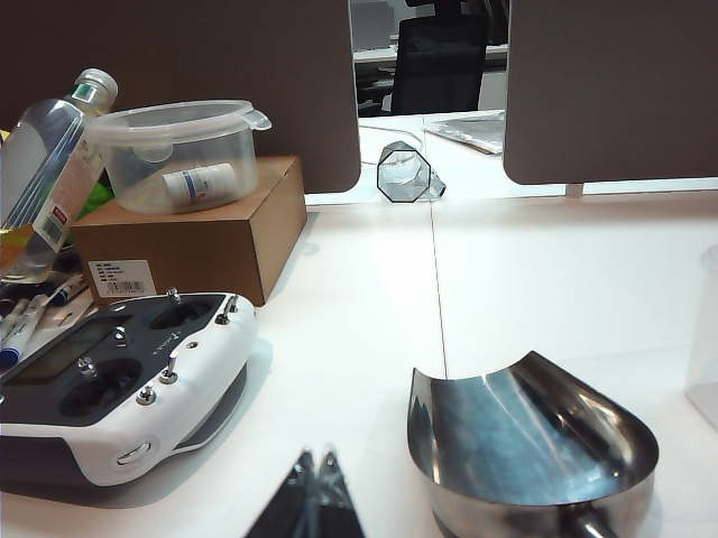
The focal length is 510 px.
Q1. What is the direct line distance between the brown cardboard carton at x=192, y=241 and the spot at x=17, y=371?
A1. 181 mm

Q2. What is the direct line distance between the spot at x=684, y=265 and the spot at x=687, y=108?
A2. 241 mm

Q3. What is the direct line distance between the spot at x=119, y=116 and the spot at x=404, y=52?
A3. 2176 mm

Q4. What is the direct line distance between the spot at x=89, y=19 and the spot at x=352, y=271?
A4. 437 mm

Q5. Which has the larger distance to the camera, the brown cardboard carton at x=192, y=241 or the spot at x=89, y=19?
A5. The spot at x=89, y=19

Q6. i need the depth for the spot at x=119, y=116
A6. 505 mm

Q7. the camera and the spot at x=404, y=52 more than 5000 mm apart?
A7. Nope

